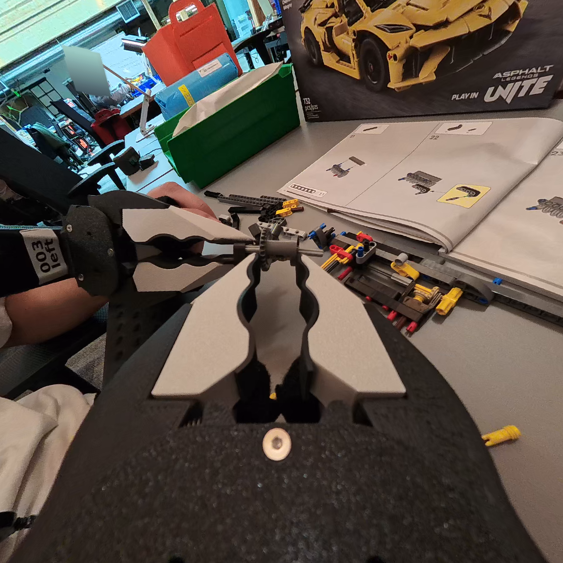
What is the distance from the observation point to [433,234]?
20.0cm

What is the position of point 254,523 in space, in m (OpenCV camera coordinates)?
(-0.005, 0.041, 0.040)

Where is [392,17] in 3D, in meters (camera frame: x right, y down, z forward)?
(0.144, -0.341, 0.306)

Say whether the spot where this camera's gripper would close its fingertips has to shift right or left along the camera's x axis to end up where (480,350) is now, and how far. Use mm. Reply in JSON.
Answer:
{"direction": "right", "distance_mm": 132}

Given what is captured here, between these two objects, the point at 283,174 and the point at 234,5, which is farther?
the point at 234,5

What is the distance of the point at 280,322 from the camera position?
0.740 ft

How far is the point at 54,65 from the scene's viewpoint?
4.37m

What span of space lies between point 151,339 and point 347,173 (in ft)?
1.09

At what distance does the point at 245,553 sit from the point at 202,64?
1524 millimetres

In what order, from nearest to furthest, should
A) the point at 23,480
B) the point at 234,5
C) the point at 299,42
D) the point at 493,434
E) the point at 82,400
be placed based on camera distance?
the point at 493,434 → the point at 23,480 → the point at 82,400 → the point at 299,42 → the point at 234,5

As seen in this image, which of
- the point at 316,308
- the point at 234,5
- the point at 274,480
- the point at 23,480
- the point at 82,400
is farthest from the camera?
the point at 234,5

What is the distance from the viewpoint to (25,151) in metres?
1.11

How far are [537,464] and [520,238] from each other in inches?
6.10

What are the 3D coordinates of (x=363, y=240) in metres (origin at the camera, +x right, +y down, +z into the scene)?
(0.077, -0.039, 0.222)

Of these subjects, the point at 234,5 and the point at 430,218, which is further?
the point at 234,5

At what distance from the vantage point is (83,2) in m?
4.30

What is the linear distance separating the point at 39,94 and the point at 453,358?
7.31 meters

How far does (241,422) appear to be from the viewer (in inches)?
6.96

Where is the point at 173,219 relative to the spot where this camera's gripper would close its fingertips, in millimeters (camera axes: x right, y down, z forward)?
(-76, -29, 16)

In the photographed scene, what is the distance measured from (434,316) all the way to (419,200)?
0.407 ft

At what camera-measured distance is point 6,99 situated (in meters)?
4.32

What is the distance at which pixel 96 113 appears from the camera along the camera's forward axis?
8.083ft

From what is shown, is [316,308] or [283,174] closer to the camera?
[316,308]

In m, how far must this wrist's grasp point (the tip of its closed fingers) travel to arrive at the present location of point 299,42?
0.47

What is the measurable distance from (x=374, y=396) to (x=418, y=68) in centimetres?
44.4

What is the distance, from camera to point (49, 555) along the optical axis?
3.7 centimetres

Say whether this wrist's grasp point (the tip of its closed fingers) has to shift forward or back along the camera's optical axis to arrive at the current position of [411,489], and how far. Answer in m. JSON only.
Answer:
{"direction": "back", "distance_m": 0.109}
